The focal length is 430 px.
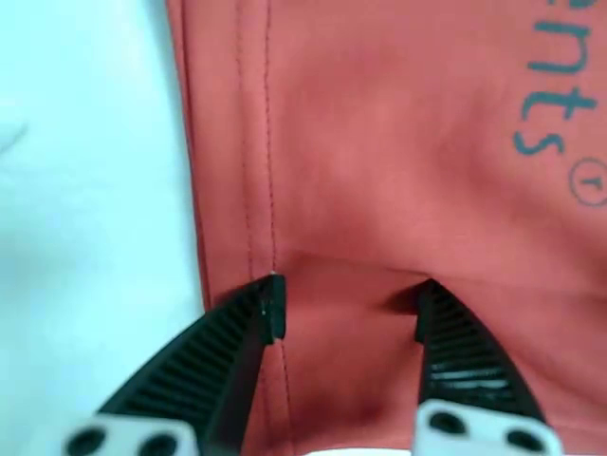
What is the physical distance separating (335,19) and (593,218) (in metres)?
0.08

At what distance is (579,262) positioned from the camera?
0.389ft

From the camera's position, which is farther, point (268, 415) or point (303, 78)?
point (268, 415)

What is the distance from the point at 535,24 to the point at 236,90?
71mm

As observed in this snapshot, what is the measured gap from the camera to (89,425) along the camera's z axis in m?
0.07

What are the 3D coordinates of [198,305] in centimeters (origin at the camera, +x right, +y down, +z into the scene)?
(-3.0, 2.3, 12.4)

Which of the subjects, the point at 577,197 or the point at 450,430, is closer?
the point at 450,430

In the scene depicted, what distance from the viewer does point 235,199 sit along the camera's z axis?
0.365ft

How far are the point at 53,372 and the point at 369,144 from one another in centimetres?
11.7

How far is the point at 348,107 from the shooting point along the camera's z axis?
0.345ft

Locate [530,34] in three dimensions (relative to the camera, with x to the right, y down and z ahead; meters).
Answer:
(0.053, -0.044, 0.099)

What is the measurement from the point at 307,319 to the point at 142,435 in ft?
0.20

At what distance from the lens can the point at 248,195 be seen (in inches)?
4.35

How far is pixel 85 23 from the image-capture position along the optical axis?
100 millimetres

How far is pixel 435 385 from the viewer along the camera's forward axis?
3.35 inches

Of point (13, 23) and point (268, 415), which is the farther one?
point (268, 415)

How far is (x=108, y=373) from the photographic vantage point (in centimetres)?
13.2

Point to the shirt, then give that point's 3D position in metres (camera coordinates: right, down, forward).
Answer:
(397, 142), at (0.024, -0.021, 0.108)
